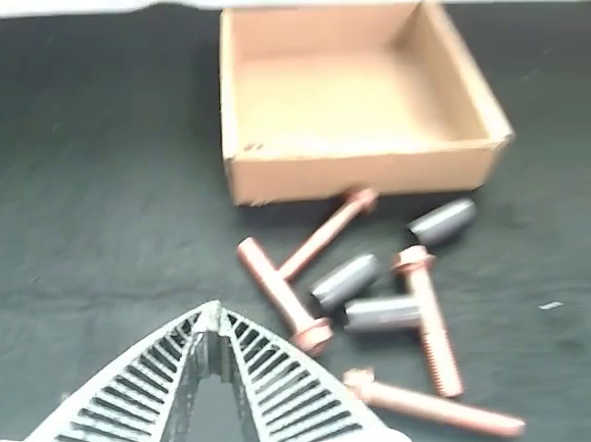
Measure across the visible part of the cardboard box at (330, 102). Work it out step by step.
Real size ~ 15.7 cm
Opposite edges: (222, 107), (494, 97)
Size in the image = sqrt((494 - 222)**2 + (107 - 97)**2) = 272 px
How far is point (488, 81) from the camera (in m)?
0.335
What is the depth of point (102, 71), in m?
0.351
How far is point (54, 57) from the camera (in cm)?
36.3
